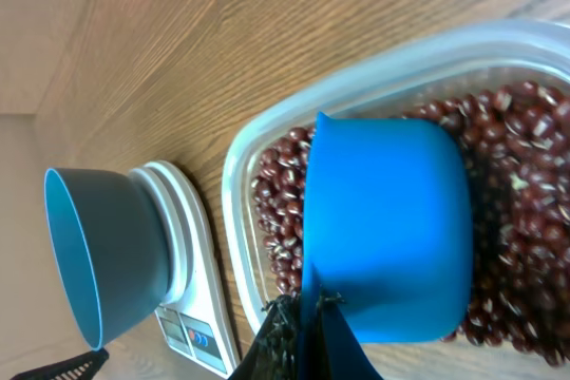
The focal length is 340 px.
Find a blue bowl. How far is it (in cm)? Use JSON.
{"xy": [109, 241], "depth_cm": 25.8}
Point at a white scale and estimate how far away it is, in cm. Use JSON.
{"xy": [190, 312], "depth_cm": 34.2}
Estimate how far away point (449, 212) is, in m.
0.093
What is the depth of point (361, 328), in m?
0.096
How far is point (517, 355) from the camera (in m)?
0.154
